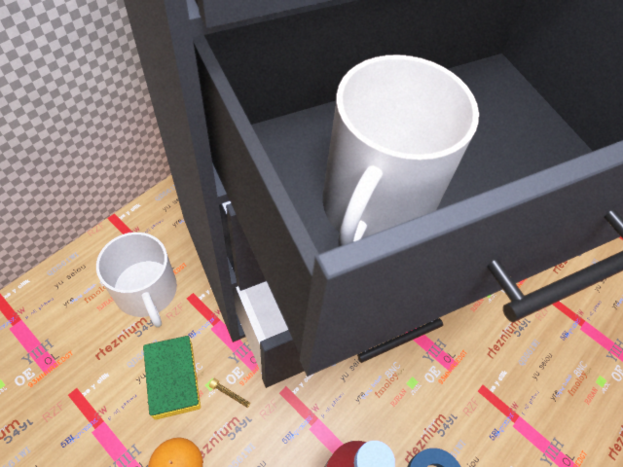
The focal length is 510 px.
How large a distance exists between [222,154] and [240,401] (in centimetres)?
38.0

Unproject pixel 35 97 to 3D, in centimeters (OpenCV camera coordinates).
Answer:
(-39.2, -19.3, 72.5)

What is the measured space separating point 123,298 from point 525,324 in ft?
1.795

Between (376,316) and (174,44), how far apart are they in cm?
18.4

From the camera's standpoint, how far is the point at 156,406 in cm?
60.0

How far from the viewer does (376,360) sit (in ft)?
2.217

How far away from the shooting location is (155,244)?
67.4 cm

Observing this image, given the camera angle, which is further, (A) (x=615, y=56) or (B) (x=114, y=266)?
(B) (x=114, y=266)

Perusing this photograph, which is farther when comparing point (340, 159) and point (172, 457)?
point (172, 457)

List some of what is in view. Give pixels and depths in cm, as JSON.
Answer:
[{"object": "mug", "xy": [400, 123], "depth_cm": 38.3}, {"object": "bolt", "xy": [228, 392], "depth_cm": 63.3}, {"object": "sponge", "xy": [170, 377], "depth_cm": 61.8}]

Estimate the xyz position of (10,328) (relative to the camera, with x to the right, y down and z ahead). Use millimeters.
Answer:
(-394, 124, 666)

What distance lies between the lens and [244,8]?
25.8 centimetres

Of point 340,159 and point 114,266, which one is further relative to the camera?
point 114,266

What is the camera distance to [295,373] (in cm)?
63.7

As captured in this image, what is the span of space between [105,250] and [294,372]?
0.937 ft

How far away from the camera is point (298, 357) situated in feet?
1.918

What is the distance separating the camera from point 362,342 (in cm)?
31.8

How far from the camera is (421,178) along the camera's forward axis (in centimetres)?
30.7
